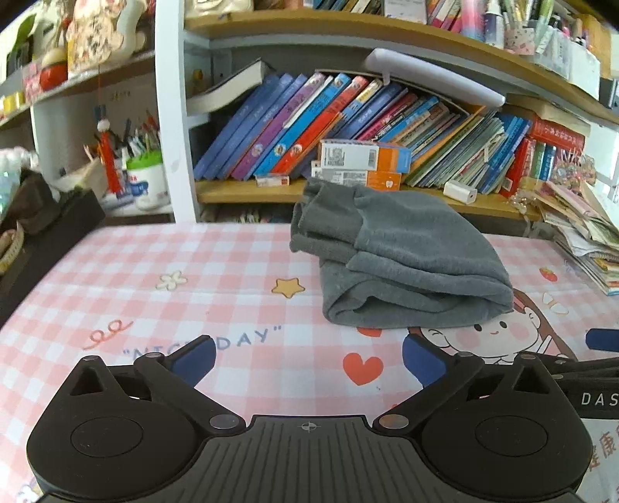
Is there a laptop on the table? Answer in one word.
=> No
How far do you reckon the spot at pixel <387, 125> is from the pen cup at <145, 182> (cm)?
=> ~44.1 cm
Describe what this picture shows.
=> A black gripper reaches over a checked tabletop towards a folded grey cloth, with shelves of books and stationery behind it.
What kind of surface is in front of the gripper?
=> It is a desk or table with a pink and white checked cover printed with cartoon designs.
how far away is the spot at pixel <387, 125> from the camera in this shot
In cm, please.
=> ~43.3 cm
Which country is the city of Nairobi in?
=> Kenya
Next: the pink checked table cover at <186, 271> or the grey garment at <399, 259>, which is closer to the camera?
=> the grey garment
